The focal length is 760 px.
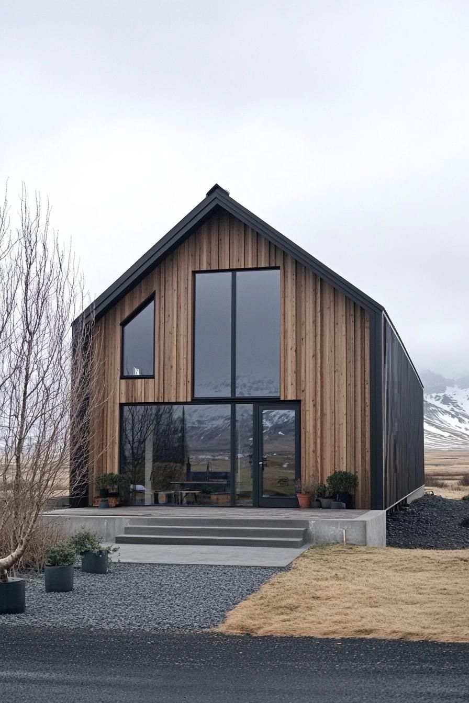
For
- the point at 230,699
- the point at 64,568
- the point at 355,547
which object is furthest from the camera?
the point at 355,547

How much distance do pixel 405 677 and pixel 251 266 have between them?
11041 millimetres

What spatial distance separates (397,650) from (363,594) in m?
2.23

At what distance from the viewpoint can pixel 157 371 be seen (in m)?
15.6

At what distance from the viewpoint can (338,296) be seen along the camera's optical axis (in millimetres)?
14828

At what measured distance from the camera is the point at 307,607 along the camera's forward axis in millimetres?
7477

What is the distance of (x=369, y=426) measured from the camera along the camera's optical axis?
14.3m

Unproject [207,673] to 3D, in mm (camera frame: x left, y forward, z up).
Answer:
(187, 5215, -2202)

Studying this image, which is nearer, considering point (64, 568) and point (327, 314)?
point (64, 568)

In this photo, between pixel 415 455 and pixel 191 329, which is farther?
pixel 415 455

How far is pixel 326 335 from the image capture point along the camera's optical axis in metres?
14.8

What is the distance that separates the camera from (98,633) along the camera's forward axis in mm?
6543

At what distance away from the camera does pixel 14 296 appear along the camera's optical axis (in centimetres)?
916

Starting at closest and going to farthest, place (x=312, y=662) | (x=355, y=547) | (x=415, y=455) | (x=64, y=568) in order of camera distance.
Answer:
(x=312, y=662) < (x=64, y=568) < (x=355, y=547) < (x=415, y=455)

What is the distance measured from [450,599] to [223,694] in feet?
12.3

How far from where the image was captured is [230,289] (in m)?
15.5

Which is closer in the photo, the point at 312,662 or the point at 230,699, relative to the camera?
the point at 230,699

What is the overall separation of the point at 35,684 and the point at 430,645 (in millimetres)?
3001

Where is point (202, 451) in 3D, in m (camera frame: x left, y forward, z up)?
(0.63, 14.99, -1.96)

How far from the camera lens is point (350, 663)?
545 cm

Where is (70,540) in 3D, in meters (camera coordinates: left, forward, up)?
(2.11, 9.84, -2.43)

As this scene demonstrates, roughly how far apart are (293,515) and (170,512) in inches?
91.4

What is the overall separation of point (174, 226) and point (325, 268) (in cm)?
320
